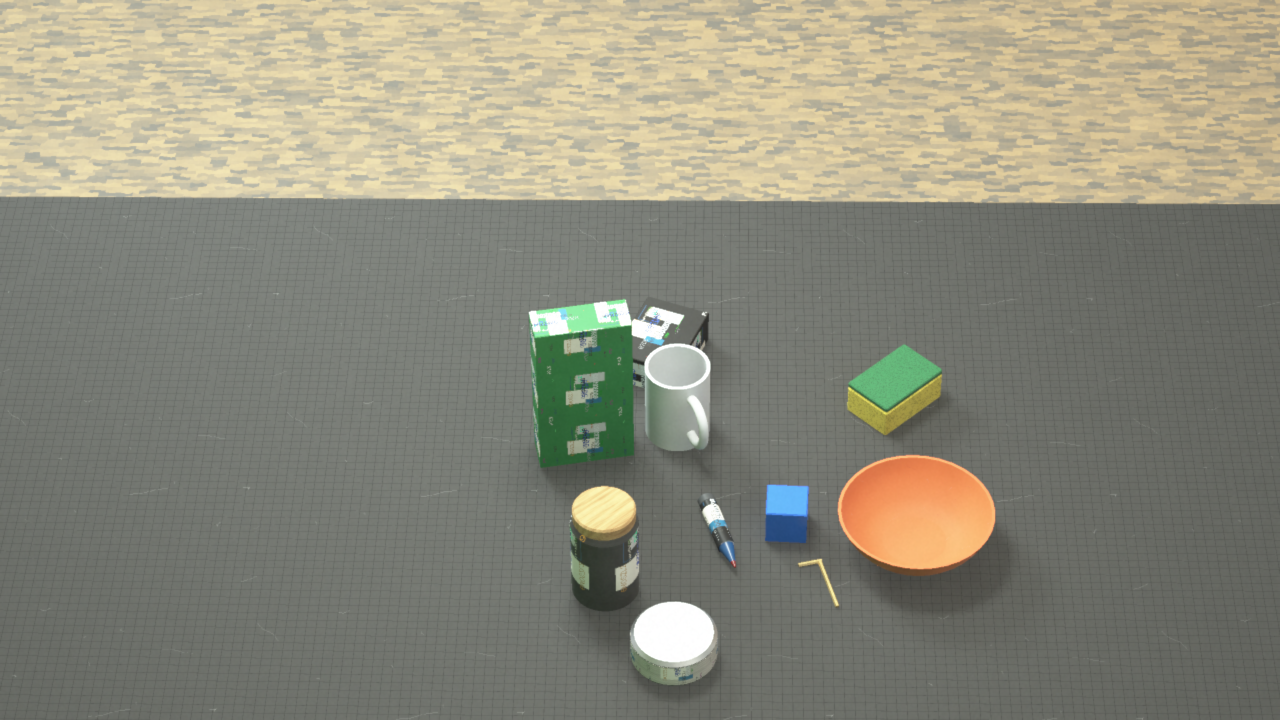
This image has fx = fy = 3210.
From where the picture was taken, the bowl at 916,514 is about 3.27 meters away.
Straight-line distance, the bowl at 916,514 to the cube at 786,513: 0.14 meters.
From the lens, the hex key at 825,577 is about 3.21 meters away.
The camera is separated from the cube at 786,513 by 3.23 meters.
